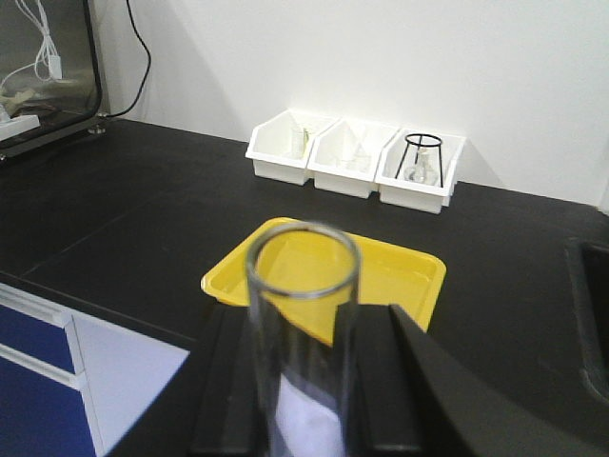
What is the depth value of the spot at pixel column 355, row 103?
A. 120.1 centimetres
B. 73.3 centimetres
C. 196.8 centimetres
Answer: A
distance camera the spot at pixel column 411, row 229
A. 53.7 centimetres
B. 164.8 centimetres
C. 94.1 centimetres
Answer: C
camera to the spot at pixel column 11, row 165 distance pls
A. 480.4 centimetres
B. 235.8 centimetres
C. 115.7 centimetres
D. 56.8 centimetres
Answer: C
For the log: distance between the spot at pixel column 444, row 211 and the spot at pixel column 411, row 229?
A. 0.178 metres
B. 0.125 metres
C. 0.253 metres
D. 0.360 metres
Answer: B
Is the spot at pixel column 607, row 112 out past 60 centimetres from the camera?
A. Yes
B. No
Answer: A
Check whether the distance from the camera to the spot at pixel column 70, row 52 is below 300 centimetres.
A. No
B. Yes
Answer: B
